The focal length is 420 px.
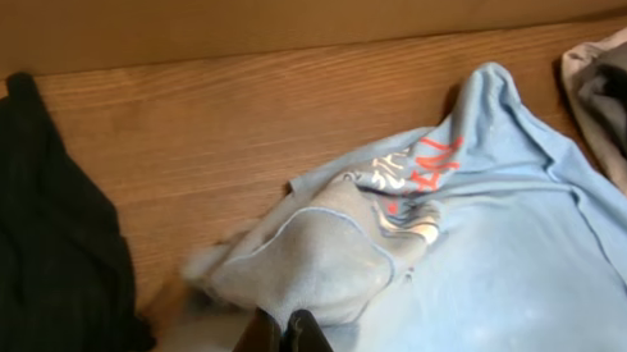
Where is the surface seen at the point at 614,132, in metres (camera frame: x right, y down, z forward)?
(0.357, -0.052, 0.514)

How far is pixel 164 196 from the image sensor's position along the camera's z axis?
448 mm

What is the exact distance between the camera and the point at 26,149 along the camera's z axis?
15.96 inches

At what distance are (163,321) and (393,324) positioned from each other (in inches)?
9.56

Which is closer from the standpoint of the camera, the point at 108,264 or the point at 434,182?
the point at 108,264

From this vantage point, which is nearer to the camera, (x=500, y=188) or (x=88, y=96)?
(x=88, y=96)

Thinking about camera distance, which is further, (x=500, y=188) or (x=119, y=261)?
(x=500, y=188)

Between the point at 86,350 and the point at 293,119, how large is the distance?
0.321 m

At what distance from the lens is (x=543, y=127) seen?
503 mm

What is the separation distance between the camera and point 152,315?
0.413 m

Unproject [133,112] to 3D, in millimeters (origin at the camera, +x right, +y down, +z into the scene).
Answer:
(-208, -74, 467)

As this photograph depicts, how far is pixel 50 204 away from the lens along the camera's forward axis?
402mm

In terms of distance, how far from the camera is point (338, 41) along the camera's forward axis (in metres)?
0.532

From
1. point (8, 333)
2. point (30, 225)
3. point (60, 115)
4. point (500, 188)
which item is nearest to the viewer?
point (8, 333)

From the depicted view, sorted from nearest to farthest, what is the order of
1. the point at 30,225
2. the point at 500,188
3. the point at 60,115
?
the point at 30,225
the point at 60,115
the point at 500,188

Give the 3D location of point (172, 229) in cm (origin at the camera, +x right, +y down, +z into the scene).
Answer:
(-15.3, 5.8, 43.9)

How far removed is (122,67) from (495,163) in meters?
0.459

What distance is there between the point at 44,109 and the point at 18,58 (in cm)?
5.7

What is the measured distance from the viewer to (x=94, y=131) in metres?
0.453

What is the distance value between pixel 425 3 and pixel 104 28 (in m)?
0.355

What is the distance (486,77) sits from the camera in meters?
0.498

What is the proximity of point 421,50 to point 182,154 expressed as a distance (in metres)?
0.336

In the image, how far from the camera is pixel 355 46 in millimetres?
543
